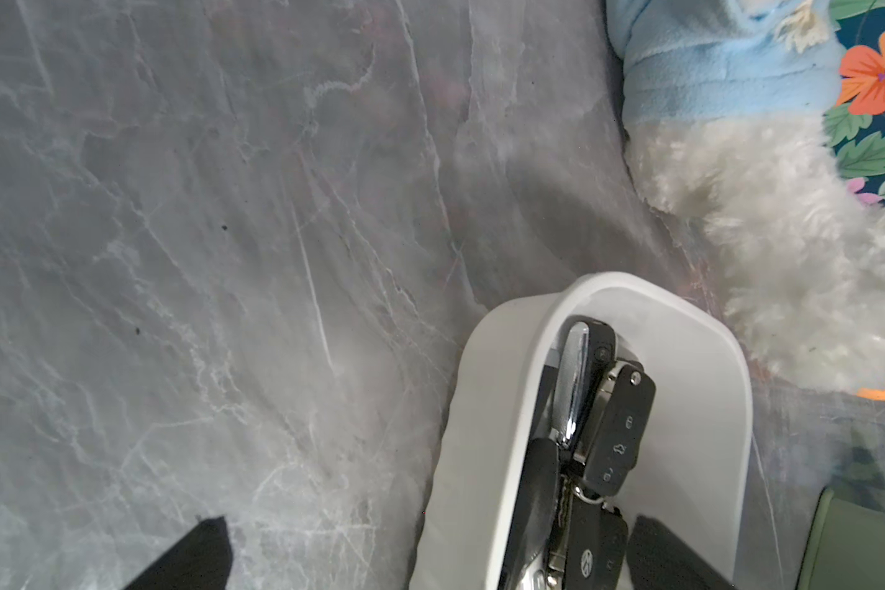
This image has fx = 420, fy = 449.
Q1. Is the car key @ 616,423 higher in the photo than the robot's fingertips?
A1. yes

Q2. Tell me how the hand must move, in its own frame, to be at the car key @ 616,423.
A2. right: 0.091 m; down: 0.059 m; forward: 0.101 m

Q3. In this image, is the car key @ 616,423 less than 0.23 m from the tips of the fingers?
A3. yes

